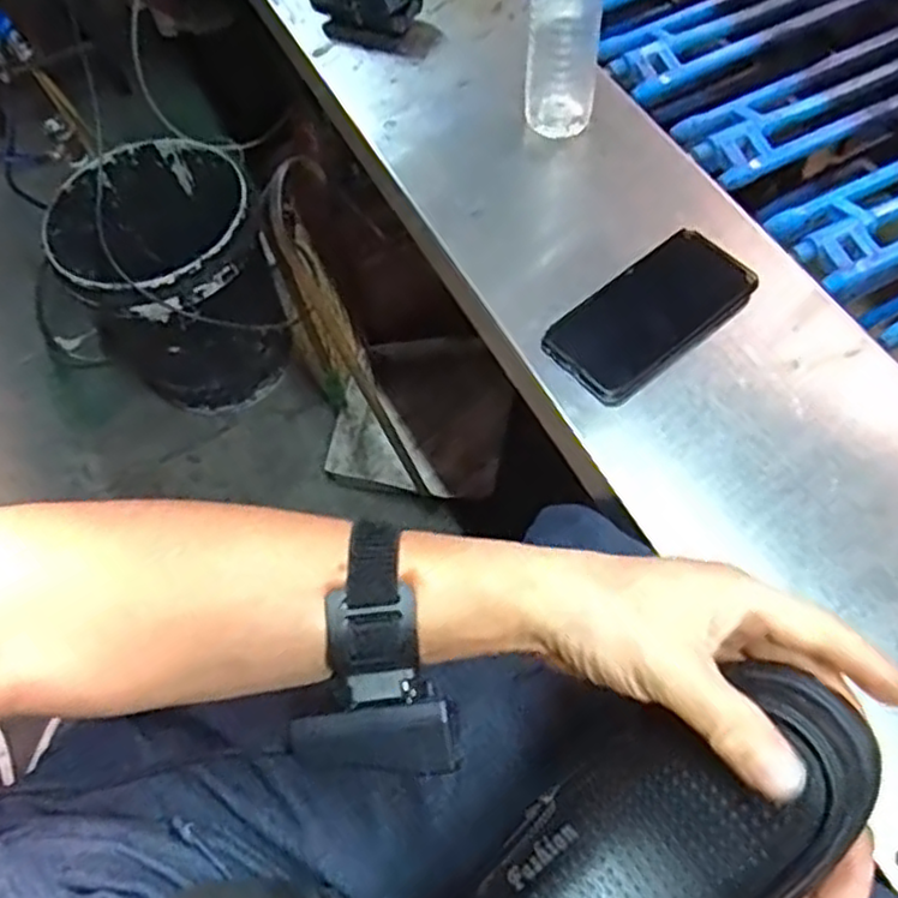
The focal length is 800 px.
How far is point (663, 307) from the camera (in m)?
0.606
